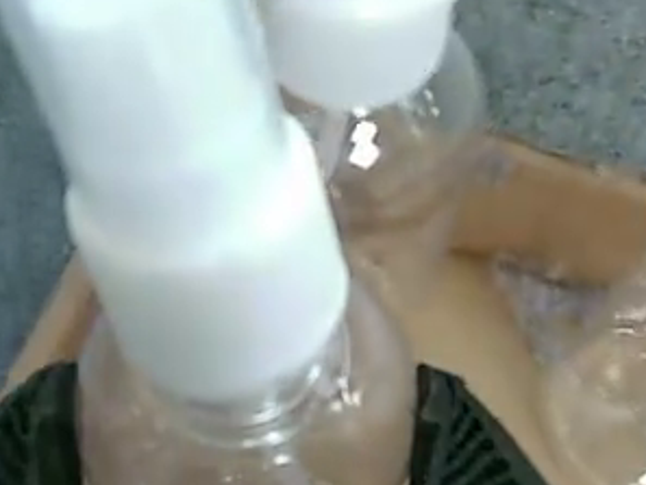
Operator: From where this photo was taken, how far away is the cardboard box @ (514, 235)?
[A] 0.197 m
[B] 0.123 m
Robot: A
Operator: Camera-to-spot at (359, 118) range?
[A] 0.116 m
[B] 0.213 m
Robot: A
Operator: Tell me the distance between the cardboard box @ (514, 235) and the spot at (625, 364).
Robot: 0.034 m.
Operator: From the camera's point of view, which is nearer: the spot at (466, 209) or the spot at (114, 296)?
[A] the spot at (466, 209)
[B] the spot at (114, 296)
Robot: B
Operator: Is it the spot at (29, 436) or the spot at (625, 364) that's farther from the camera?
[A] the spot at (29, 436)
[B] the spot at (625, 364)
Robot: B
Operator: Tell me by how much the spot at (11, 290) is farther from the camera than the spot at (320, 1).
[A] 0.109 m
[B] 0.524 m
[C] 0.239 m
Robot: A
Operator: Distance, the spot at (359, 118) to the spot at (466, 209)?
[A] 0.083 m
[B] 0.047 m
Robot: A
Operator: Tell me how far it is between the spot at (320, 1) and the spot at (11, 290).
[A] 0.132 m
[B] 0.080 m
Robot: A
